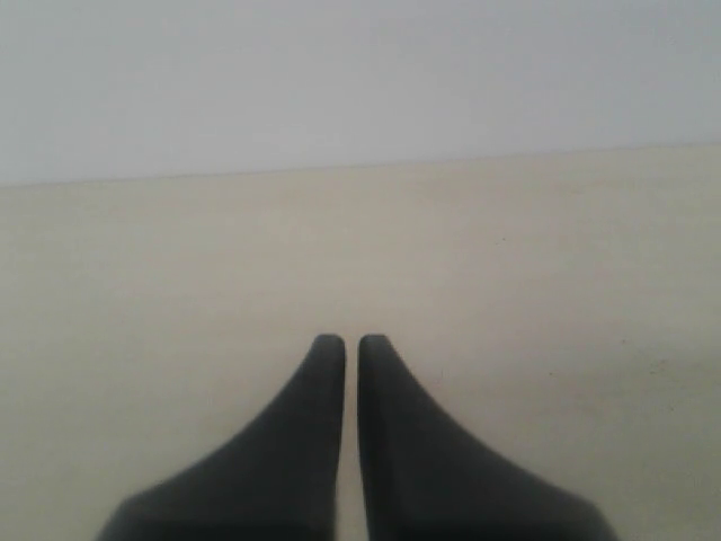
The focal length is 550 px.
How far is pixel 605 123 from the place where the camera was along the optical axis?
26.23 inches

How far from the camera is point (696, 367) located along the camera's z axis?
37.3cm

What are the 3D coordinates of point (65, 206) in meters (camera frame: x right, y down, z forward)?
(-0.326, -0.043, 0.624)

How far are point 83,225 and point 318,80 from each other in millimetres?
295

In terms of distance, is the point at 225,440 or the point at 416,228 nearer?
the point at 225,440

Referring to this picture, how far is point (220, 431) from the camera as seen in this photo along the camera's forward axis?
1.144 ft

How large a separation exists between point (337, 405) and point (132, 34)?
23.59 inches

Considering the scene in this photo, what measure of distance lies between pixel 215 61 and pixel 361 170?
20.2cm

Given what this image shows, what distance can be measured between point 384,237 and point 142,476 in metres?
0.296

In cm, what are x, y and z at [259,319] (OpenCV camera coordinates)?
(-7.8, 5.9, 44.0)

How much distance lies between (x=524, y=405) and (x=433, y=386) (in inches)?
2.30

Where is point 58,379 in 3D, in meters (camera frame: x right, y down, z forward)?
(-0.213, 0.095, 0.397)

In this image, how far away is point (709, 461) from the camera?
312 mm

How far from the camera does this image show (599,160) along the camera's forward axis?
0.656 m

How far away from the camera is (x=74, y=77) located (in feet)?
1.985

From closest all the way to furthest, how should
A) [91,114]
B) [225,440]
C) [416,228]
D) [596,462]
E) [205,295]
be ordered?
[596,462] → [225,440] → [205,295] → [416,228] → [91,114]

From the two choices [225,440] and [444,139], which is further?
[444,139]

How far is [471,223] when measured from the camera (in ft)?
1.805

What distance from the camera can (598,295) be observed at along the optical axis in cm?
44.2

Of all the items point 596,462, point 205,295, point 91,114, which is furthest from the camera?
point 91,114

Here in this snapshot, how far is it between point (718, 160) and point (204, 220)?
578mm

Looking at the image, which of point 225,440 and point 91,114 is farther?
point 91,114

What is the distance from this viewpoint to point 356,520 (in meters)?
0.300
